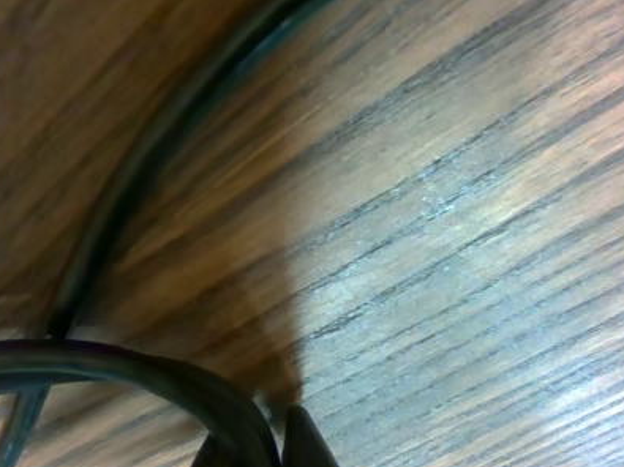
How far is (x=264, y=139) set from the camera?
0.220 feet

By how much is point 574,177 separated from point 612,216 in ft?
0.037

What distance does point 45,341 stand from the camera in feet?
0.251

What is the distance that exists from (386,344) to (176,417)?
4.0 centimetres

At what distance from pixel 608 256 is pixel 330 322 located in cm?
4.6

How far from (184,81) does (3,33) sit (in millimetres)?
21

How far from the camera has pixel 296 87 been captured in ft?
0.210

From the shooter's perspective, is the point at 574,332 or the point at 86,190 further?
the point at 574,332

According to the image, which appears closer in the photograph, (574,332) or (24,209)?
(24,209)

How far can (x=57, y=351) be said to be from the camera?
76 millimetres

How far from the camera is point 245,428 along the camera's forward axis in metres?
0.078

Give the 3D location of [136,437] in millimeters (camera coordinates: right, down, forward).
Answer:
(-33, 38, 93)

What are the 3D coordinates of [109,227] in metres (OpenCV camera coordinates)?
(-0.029, -0.001, 0.071)

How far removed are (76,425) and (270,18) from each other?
0.076 m

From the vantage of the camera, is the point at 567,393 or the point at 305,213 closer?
the point at 305,213

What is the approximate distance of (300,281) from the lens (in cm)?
8.1

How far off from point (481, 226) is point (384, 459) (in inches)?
2.34

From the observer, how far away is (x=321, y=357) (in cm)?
9.1

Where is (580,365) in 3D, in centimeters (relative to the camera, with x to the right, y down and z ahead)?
(5.1, 2.5, 10.0)

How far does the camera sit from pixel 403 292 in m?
0.085

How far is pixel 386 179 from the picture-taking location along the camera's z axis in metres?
0.073
